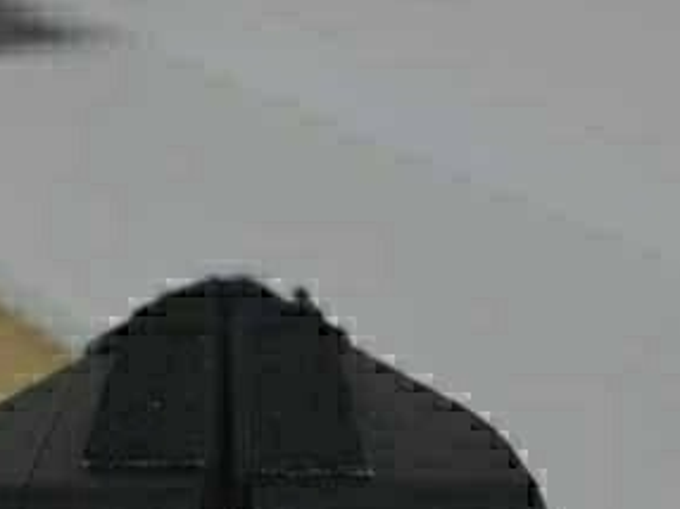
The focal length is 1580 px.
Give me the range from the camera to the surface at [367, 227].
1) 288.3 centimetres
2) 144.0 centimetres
2

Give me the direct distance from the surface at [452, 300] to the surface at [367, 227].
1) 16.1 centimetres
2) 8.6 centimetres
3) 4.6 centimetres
1

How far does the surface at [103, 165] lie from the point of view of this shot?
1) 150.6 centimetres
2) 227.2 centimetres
1

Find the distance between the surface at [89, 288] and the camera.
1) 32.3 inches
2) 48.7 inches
2

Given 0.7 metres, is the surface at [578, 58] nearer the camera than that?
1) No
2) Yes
1

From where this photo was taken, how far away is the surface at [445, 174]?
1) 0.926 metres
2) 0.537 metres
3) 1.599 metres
3

